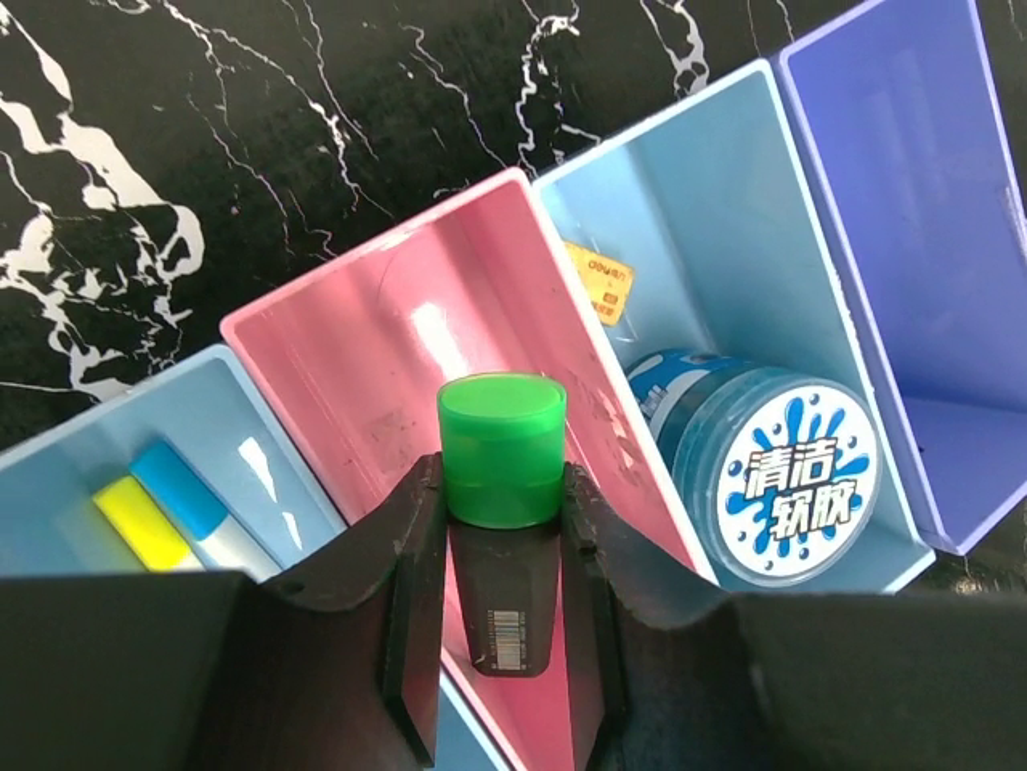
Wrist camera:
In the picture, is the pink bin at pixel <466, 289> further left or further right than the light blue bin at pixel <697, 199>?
left
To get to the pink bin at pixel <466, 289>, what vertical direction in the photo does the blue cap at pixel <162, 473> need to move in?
up
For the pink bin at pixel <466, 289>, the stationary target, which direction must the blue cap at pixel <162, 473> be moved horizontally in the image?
right
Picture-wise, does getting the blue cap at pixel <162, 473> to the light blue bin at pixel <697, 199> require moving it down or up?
up
